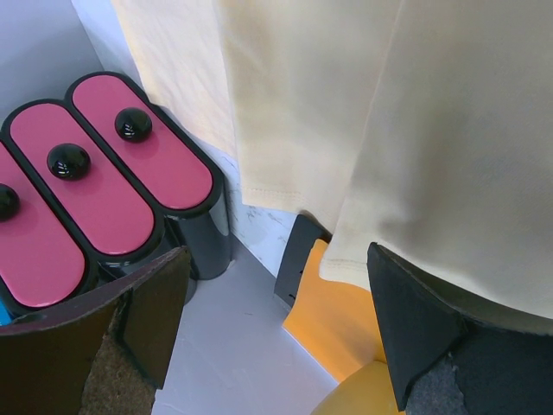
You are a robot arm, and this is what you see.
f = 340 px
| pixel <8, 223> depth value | 256 mm |
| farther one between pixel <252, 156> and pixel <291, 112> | pixel <252, 156> |
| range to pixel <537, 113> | 82 mm |
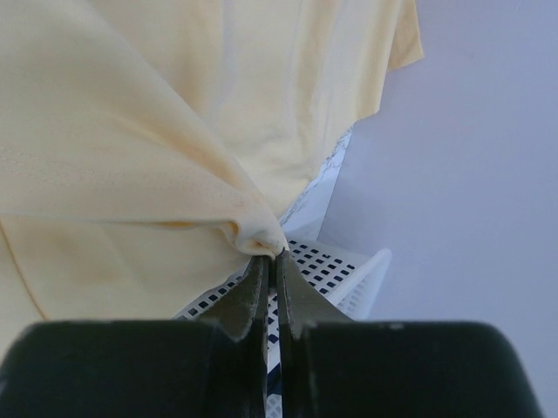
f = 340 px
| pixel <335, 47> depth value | 277 mm |
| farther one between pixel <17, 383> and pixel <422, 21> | pixel <422, 21> |
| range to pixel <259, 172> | 286 mm |
